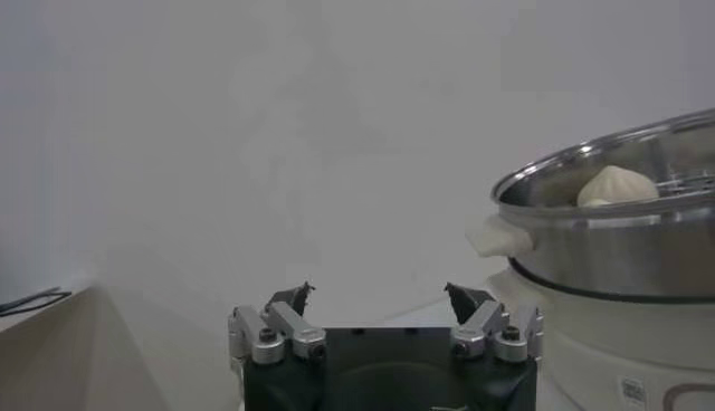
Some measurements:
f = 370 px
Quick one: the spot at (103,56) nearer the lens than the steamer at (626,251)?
No.
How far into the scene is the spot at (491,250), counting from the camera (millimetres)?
Roughly 320 millimeters.
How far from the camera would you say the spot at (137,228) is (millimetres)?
Roughly 636 millimeters.
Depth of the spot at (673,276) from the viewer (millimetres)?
Roughly 239 millimeters.
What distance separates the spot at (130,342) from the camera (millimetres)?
Roughly 682 millimeters.
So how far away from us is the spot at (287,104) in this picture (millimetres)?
Roughly 609 millimeters.
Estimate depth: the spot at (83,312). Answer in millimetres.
Roughly 662 millimeters.
